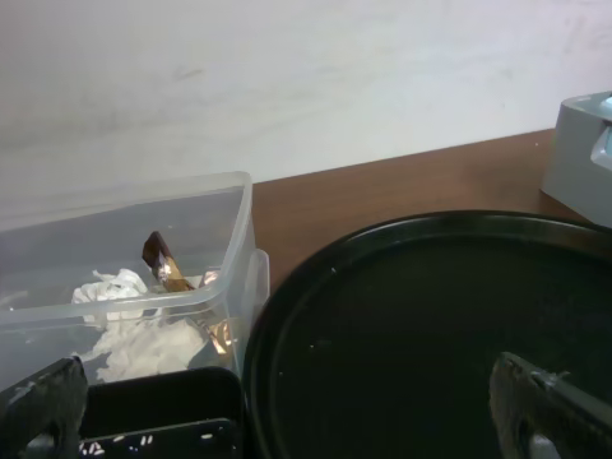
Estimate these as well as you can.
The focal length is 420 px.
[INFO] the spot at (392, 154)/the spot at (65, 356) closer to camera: the spot at (65, 356)
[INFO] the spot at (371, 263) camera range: 40cm
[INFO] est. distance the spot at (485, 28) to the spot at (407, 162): 20cm
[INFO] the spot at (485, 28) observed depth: 57cm
